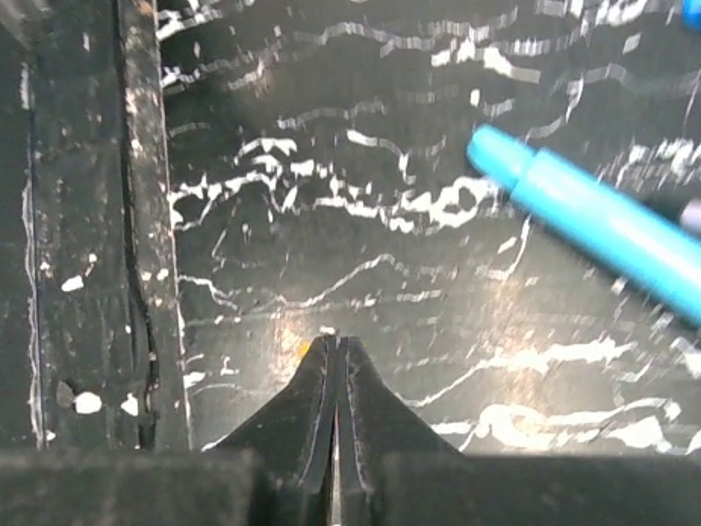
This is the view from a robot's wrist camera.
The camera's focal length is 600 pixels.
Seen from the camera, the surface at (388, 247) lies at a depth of fourteen inches.
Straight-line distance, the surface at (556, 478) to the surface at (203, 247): fourteen inches.
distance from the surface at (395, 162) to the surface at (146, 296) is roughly seven inches
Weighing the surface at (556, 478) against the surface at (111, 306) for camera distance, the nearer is the surface at (556, 478).
